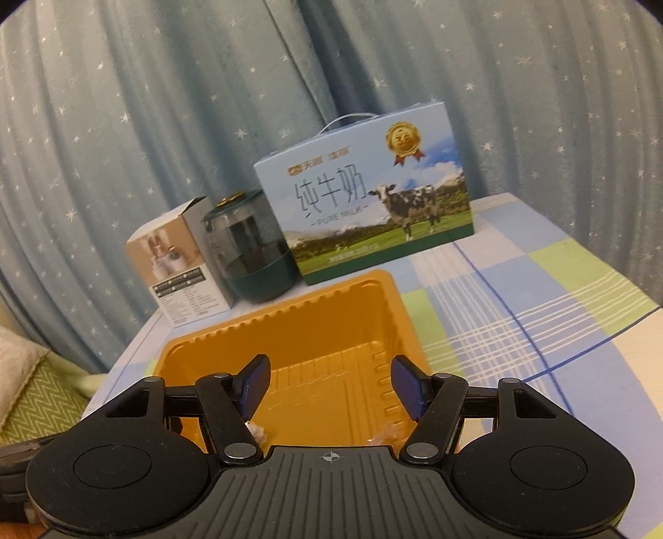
> Could you estimate how much farther the surface at 129,229 is from the camera than the surface at 535,343? Roughly is fine. Answer in a sentence.
The offset in depth of the surface at 129,229 relative to the surface at 535,343 is 434 millimeters.
> From where the camera stands, is the surface at 258,306 or the surface at 523,245 closer? Answer in a sentence.
The nearer to the camera, of the surface at 258,306 and the surface at 523,245, is the surface at 523,245.
> Give me the depth of the surface at 318,325. Roughly is fine. Answer in a sentence.
Relative to the camera, the surface at 318,325 sits at a depth of 310 millimeters.
> Distance from camera: which is greater, the surface at 151,278 or the surface at 481,266? Answer in a sentence.
Of the surface at 151,278 and the surface at 481,266, the one farther from the camera is the surface at 151,278.
> Calculate the distance from the surface at 523,245 to the surface at 258,306. Roughly is fine. Answer in a sentence.
The direct distance between the surface at 523,245 and the surface at 258,306 works out to 408 millimeters.
> Distance from the surface at 318,325 to the surface at 481,266? Roughly is fine. Answer in a sentence.
The distance of the surface at 481,266 from the surface at 318,325 is about 220 millimeters.
